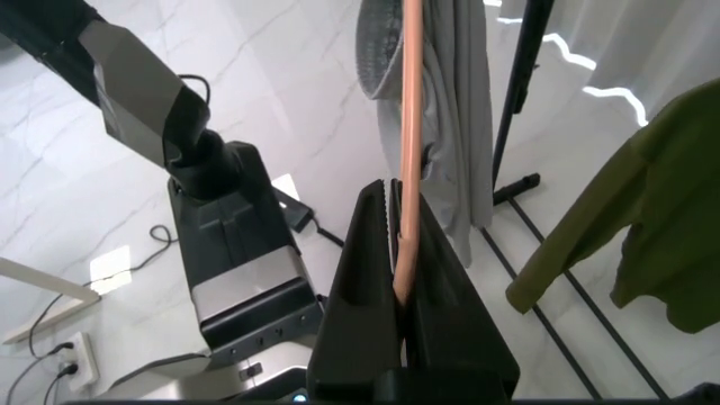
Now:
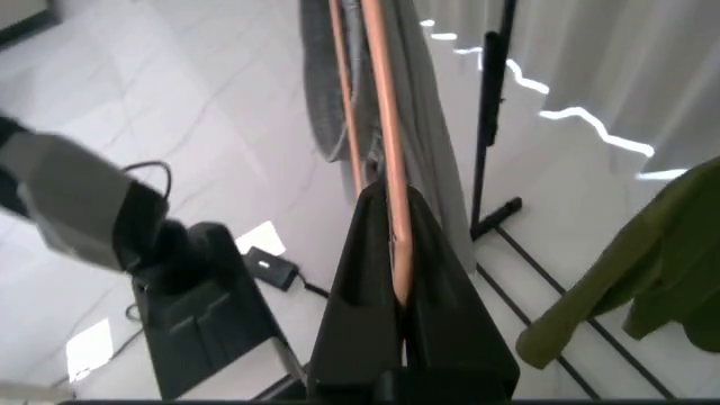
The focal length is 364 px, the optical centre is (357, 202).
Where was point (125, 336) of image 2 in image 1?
[146, 255]
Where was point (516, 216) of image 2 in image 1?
[532, 191]
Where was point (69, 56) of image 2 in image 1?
out of view
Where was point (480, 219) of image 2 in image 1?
[496, 188]
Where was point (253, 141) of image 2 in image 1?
[284, 87]
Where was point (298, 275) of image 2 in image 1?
[313, 219]
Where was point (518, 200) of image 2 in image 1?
[536, 176]
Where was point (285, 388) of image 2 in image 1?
[295, 288]
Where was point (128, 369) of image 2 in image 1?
[148, 283]
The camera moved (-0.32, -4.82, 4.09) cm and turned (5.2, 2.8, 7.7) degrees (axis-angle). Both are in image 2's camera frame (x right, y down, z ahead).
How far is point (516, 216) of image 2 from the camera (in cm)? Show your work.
Same point in image 1: (532, 191)
Lens distortion: small
Without the rotation = (532, 191) rotated by (-5.2, -2.8, -7.7) degrees = (510, 202)
Disparity in y = 202 − 216 = -14 px
Pixels from centre = 202 − 202 = 0 px
Depth = (focal length × move down − pixels from centre × move ahead) / disparity = (364 × (-4.82) − 0 × 4.09) / (-14) = (-1754.48 − 0) / (-14) = -1754.48 / (-14) = 125.3 cm
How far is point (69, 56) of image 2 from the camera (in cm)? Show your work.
Same point in image 1: out of view, so can't triangulate
Depth by eye ≈ 244.6 cm
